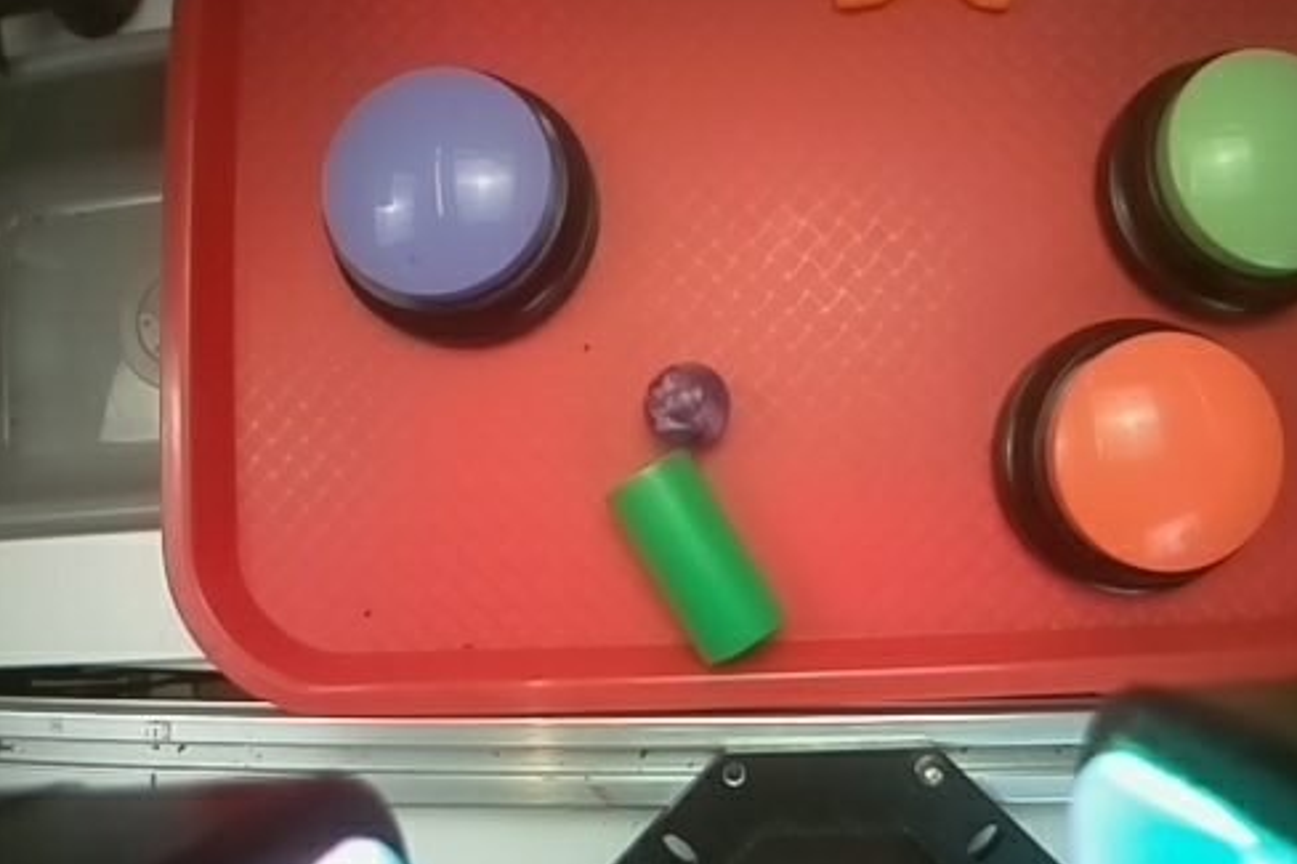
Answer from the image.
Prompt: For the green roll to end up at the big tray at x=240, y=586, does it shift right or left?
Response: left

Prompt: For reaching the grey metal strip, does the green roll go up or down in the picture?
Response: down

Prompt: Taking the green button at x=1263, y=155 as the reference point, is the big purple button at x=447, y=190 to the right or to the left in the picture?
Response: left

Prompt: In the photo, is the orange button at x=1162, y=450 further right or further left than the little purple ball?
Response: right

